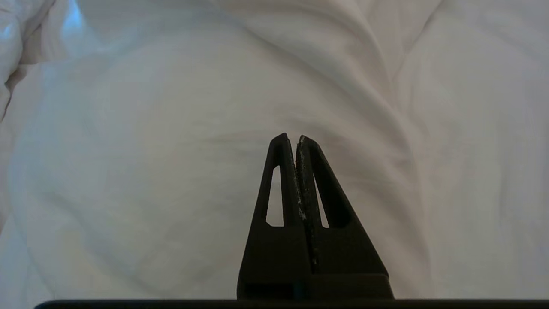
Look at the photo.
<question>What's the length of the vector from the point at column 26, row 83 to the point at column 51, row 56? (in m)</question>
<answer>0.063 metres</answer>
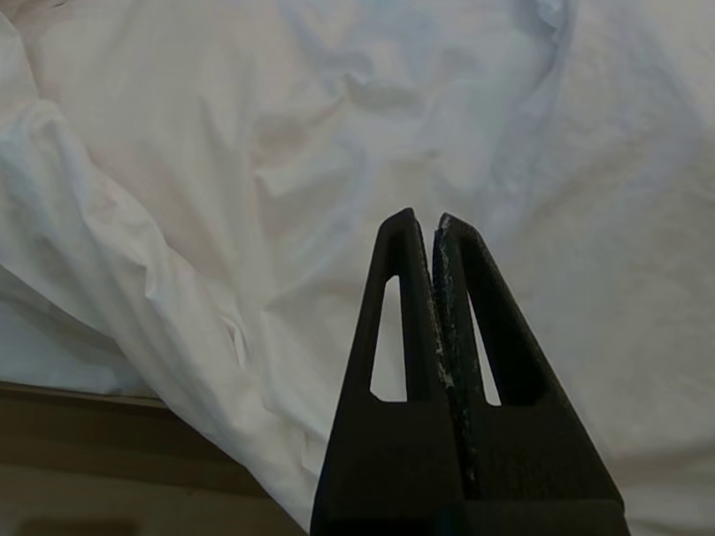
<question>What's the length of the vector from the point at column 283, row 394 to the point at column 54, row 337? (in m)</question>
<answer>0.279 metres</answer>
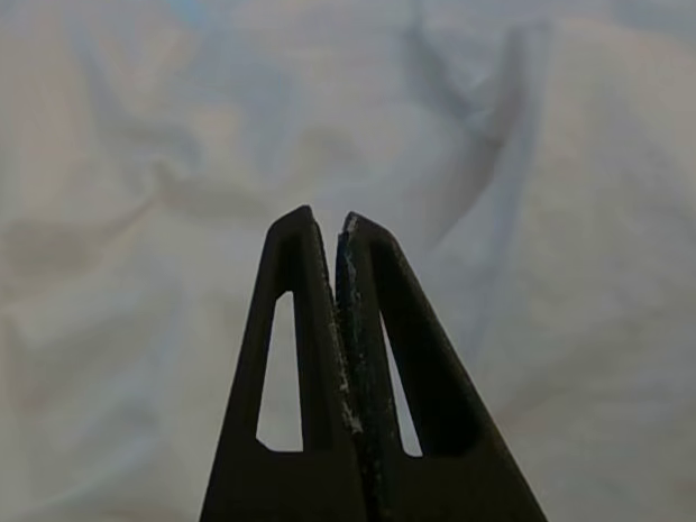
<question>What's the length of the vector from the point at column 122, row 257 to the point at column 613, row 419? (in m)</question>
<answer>0.195 metres</answer>
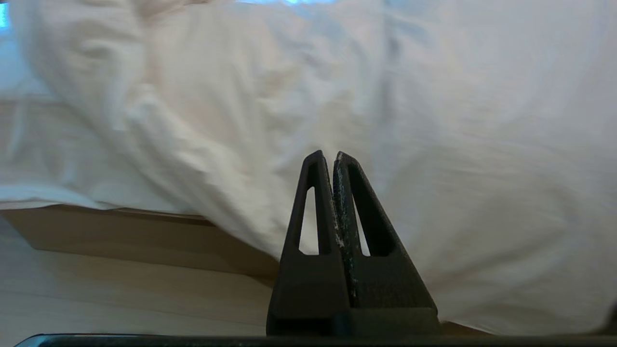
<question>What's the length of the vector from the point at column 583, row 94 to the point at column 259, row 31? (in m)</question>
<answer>0.450 metres</answer>
